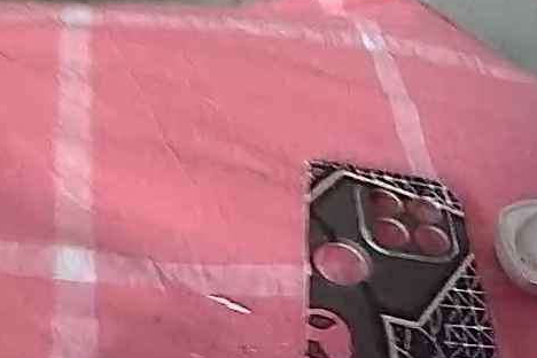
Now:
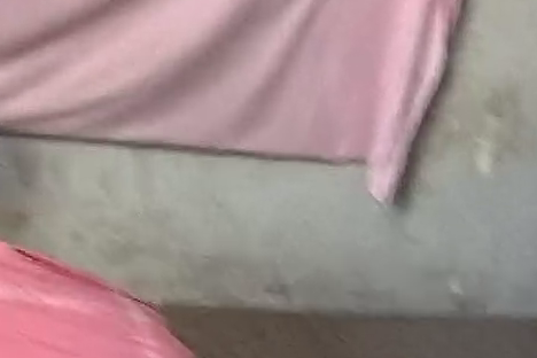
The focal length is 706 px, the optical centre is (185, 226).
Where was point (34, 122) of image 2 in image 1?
out of view
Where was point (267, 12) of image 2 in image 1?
out of view
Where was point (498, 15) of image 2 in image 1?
out of view
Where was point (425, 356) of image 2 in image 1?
out of view
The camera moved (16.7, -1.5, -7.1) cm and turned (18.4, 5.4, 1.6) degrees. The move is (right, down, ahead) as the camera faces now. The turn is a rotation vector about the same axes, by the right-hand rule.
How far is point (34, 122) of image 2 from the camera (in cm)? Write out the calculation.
Match in image 1: out of view, so can't triangulate
Depth by eye ≈ 115.4 cm
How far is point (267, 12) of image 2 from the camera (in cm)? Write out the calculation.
Match in image 1: out of view, so can't triangulate
Depth by eye ≈ 114.6 cm
